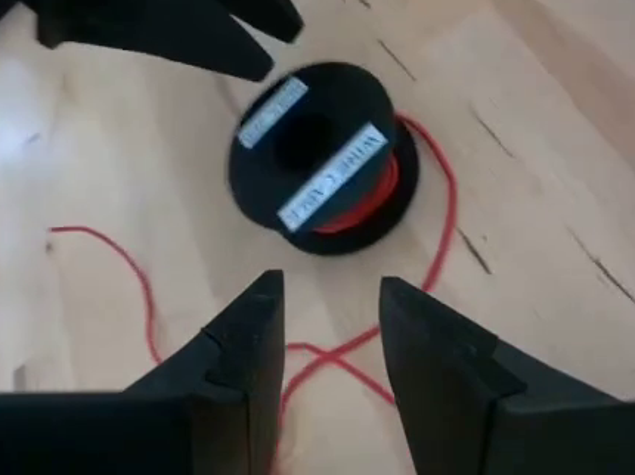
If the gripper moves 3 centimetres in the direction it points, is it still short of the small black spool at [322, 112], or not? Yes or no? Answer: Yes.
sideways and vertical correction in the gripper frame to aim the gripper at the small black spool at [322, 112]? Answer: Right 0.1 centimetres, up 2.9 centimetres.
